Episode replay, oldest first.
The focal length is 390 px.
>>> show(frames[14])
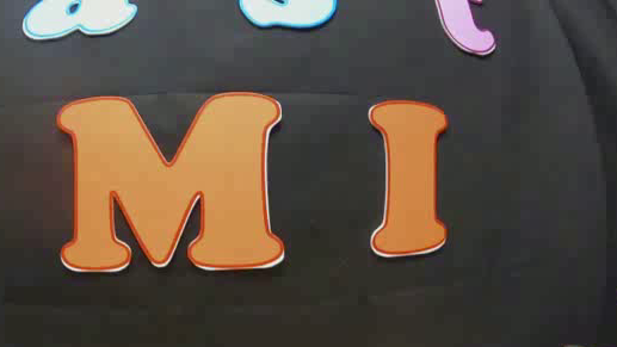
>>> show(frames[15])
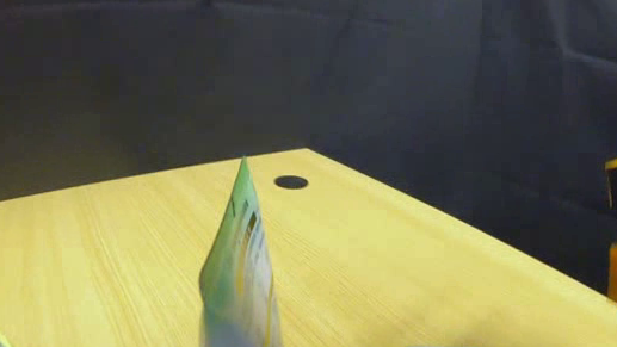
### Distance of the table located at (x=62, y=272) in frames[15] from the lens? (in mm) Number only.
338

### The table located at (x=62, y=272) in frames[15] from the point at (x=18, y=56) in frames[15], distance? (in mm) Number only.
339

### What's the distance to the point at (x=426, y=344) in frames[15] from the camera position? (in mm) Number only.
290

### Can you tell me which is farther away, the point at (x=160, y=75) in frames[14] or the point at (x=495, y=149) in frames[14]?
point at (x=495, y=149) in frames[14]

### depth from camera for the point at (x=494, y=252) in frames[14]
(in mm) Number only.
714

